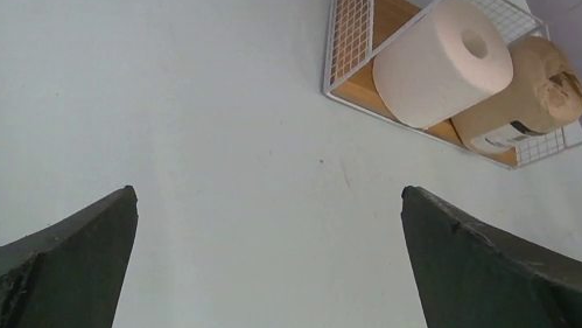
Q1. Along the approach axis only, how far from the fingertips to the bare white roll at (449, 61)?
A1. Around 25.5 cm forward.

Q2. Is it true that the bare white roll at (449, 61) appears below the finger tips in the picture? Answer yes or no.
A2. No.

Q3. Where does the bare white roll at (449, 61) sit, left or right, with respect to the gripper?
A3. Hmm, right.

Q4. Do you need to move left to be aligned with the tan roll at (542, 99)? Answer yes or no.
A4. no

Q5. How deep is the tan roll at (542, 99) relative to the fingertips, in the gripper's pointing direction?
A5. The tan roll at (542, 99): 24.5 cm.

